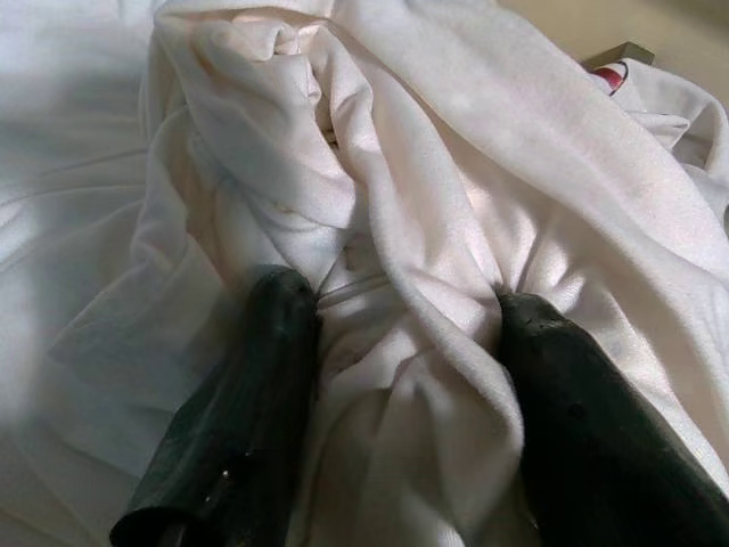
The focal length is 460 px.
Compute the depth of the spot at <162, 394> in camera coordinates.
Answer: It's about 84 mm away.
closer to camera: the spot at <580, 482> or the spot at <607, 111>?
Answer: The spot at <580, 482>.
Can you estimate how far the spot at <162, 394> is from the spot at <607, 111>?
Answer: It comes to 109 mm.
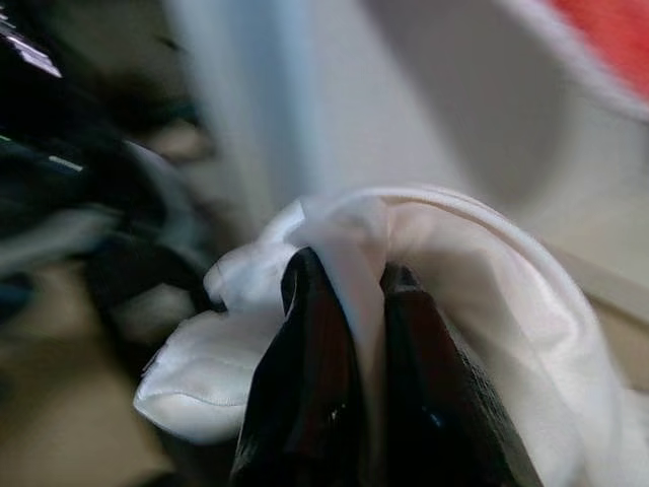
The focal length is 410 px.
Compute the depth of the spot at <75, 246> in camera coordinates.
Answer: It's about 437 mm away.
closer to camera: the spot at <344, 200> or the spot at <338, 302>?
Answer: The spot at <338, 302>.
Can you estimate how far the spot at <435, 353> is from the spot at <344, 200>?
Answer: It comes to 50 mm.
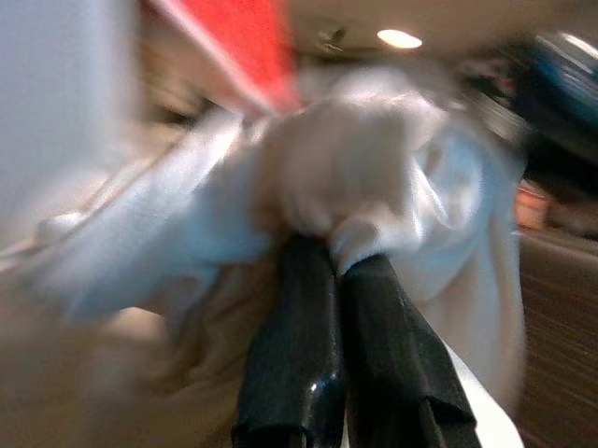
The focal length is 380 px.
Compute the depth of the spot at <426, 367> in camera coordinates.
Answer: It's about 59 mm away.
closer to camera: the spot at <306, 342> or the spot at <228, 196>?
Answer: The spot at <306, 342>.
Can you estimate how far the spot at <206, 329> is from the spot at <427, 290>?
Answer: It comes to 61 mm.
